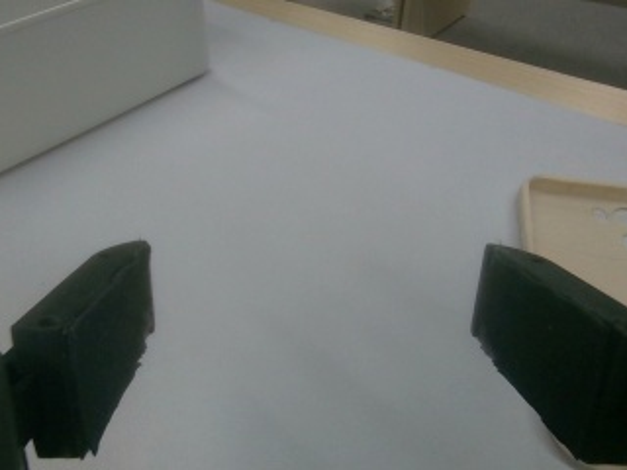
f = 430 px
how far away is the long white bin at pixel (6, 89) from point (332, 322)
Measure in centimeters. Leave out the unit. 26.5
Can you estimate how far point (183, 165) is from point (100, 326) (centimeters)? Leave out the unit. 25.2
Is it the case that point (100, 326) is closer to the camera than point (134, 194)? Yes
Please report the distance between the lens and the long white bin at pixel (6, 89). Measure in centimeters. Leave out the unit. 26.9
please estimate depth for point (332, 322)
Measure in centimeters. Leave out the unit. 21.8
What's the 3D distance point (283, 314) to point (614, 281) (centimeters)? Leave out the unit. 17.0
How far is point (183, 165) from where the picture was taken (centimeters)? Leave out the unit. 30.4
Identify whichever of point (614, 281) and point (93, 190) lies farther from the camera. point (93, 190)
